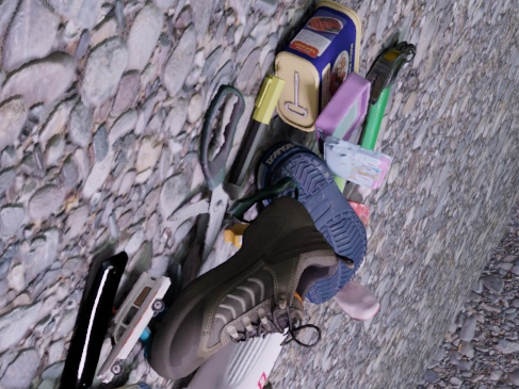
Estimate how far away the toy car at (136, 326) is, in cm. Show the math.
Opposite edges: (166, 276), (97, 380)
True span across the view ≈ 11.9 cm
Apparent span = √((166 − 97)² + (380 − 276)²) = 125 px
Focal length ≈ 980 px
Distance = focal length × true span / apparent span = 980 × 11.9 / 125 = 93.3 cm
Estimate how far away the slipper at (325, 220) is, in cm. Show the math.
Opposite edges: (282, 142), (343, 288)
True span across the view ≈ 19.3 cm
Apparent span = √((343 − 282)² + (288 − 142)²) = 158 px
Distance = focal length × true span / apparent span = 980 × 19.3 / 158 = 119.7 cm
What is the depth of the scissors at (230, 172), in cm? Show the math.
Opposite edges: (241, 91), (188, 277)
True span across the view ≈ 20.0 cm
Apparent span = √((241 − 188)² + (277 − 91)²) = 193 px
Distance = focal length × true span / apparent span = 980 × 20.0 / 193 = 101.6 cm
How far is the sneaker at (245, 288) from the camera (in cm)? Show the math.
Opposite edges: (157, 375), (313, 219)
True span across the view ≈ 23.1 cm
Apparent span = √((313 − 157)² + (375 − 219)²) = 221 px
Distance = focal length × true span / apparent span = 980 × 23.1 / 221 = 102.4 cm
